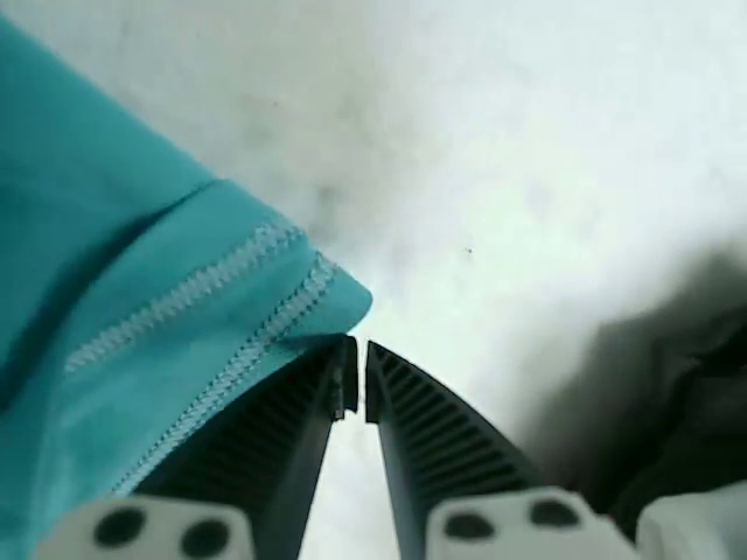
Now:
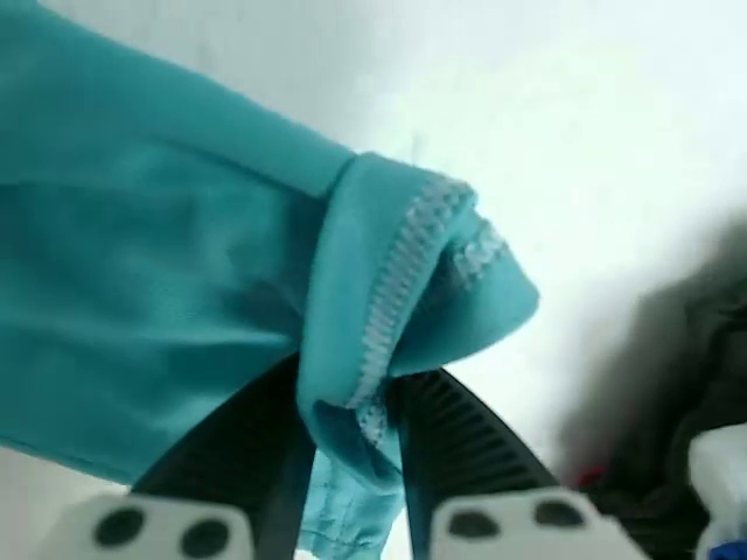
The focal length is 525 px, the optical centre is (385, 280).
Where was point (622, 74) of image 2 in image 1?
[621, 46]
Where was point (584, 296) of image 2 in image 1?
[536, 315]
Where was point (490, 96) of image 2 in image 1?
[463, 42]
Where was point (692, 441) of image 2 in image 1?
[646, 508]
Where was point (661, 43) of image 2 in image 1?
[670, 18]
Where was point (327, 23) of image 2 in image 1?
out of view
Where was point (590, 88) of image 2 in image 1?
[581, 56]
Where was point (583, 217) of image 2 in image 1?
[549, 217]
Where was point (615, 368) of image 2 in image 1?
[558, 406]
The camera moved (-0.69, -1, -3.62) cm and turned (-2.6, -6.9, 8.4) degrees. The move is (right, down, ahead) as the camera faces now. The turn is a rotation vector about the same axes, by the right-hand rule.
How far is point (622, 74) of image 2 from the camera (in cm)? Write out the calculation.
In image 1: (621, 46)
Lens distortion: small
Without the rotation = (621, 46) rotated by (2.6, 6.9, -8.4) degrees = (665, -39)
Shift in y = -39 - 74 = -113 px
Pixels from centre = -39 - 280 = -319 px
Depth = (focal length · move down - pixels from centre · move ahead) / shift = (525 · (-1) - (-319) · (-3.62)) / (-113) = (-525 - 1154.78) / (-113) = -1679.78 / (-113) = 14.9 cm
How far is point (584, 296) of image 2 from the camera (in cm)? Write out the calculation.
In image 1: (536, 315)
Lens distortion: small
Without the rotation = (536, 315) rotated by (2.6, 6.9, -8.4) degrees = (609, 264)
Shift in y = 264 - 296 = -32 px
Pixels from centre = 264 - 280 = -16 px
Depth = (focal length · move down - pixels from centre · move ahead) / shift = (525 · (-1) - (-16) · (-3.62)) / (-32) = (-525 - 57.92) / (-32) = -582.92 / (-32) = 18.2 cm
